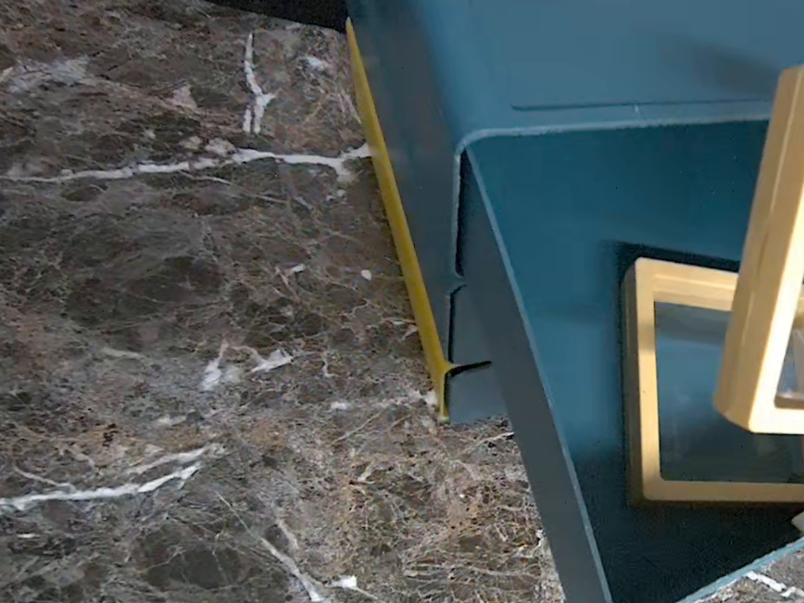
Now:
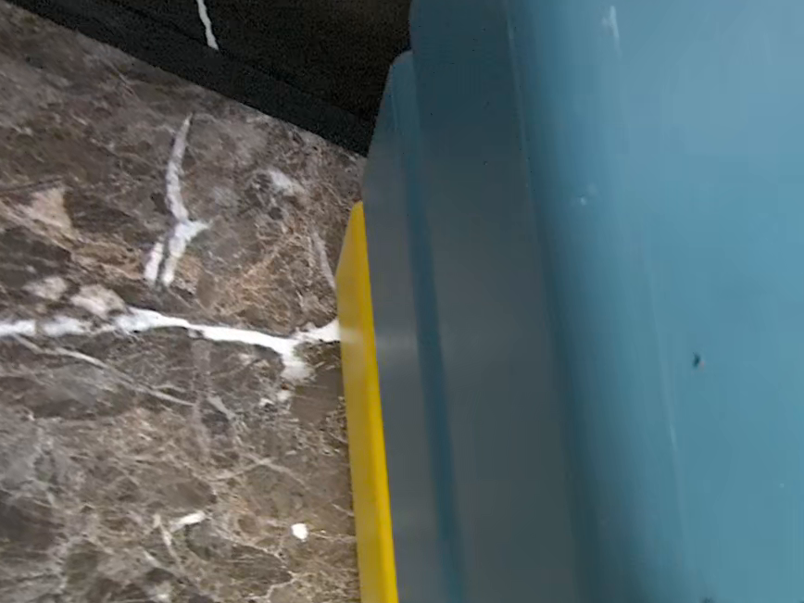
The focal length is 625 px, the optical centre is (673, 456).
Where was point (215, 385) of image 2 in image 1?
[297, 190]
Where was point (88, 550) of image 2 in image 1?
[241, 287]
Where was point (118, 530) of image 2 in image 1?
[255, 276]
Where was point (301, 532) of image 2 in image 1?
[367, 274]
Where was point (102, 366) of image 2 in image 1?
[229, 183]
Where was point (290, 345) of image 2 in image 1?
[339, 162]
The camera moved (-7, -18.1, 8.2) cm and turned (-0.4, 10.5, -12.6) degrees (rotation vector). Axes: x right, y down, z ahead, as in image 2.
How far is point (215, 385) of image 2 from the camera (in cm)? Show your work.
In image 1: (297, 190)
Lens distortion: small, but non-square pixels can throw off triangulation
Depth: about 25.2 cm
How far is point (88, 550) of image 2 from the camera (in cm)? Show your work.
In image 1: (241, 287)
Lens distortion: small, but non-square pixels can throw off triangulation
Depth: about 22.3 cm
